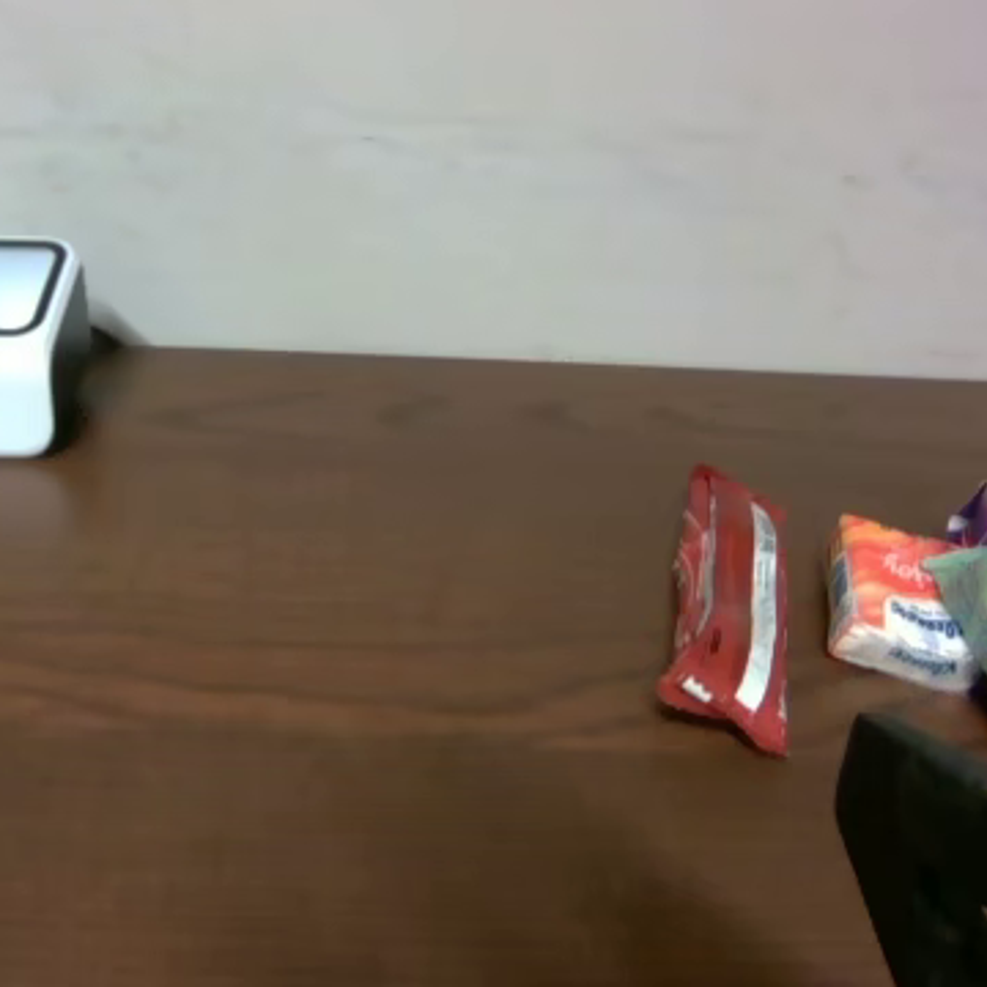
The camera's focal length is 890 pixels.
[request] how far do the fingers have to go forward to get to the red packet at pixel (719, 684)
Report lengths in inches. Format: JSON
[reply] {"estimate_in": 7.5}
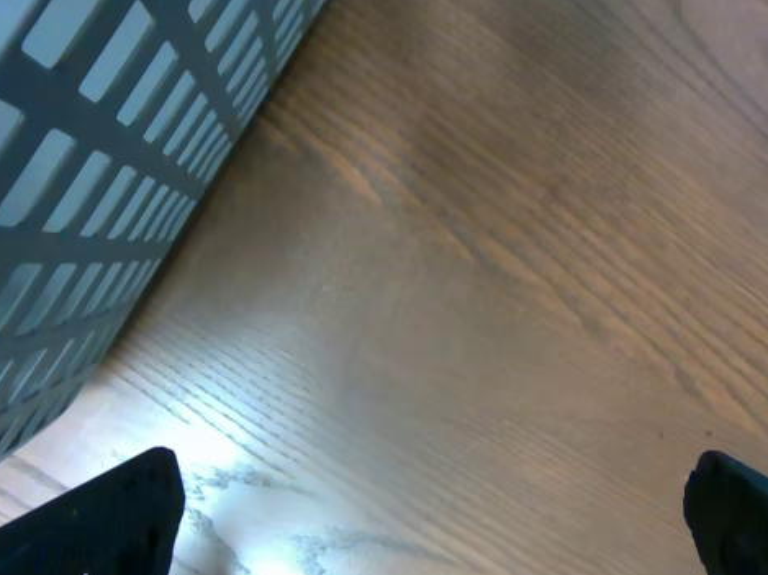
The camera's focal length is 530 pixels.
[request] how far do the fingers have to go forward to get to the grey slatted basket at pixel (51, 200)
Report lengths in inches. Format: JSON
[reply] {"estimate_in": 2.7}
